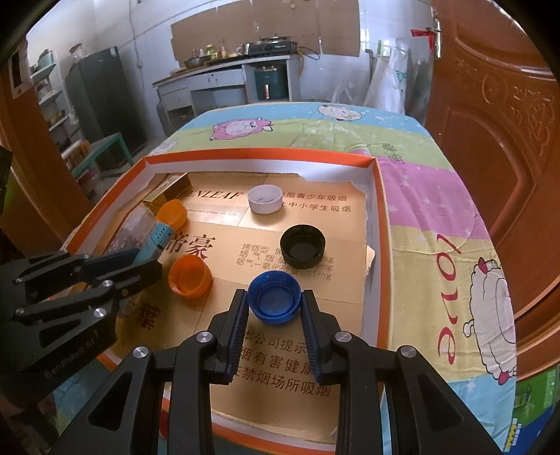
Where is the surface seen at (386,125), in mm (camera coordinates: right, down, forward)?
(205, -212, 325)

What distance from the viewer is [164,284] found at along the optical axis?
15.2cm

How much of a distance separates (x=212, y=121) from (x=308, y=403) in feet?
1.63

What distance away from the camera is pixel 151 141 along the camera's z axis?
2.23 m

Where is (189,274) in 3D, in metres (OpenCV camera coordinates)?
(-0.062, 0.025, 0.146)

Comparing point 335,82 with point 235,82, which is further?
point 335,82

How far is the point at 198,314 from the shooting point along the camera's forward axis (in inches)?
5.32

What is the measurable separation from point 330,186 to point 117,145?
2629mm

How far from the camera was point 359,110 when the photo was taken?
0.39 metres

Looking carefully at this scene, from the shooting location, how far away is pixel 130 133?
1.96 metres

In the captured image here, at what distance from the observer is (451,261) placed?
0.459 feet

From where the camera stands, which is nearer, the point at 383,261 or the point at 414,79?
the point at 383,261

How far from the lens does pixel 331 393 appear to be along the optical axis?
0.10 metres

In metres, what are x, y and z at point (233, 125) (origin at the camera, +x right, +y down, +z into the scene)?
(-0.082, -0.218, 0.368)

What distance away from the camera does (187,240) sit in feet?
0.57

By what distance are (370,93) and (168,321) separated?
60.56 inches

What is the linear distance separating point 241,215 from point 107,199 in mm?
185

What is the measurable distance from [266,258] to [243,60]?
5.207 ft

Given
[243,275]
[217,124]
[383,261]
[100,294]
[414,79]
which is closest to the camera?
[100,294]

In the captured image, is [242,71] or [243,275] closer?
[243,275]

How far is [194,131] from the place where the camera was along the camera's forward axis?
386 mm

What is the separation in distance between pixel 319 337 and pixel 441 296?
0.385ft

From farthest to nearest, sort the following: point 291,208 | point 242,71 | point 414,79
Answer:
1. point 242,71
2. point 414,79
3. point 291,208
